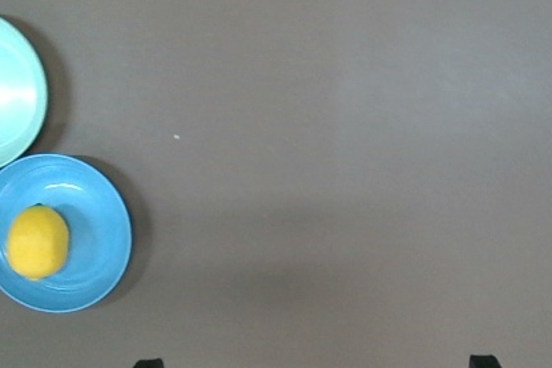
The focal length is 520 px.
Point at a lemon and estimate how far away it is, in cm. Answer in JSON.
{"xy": [36, 243], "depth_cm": 59.0}
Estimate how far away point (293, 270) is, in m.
0.639
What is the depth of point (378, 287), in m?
0.636
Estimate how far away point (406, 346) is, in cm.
64.1
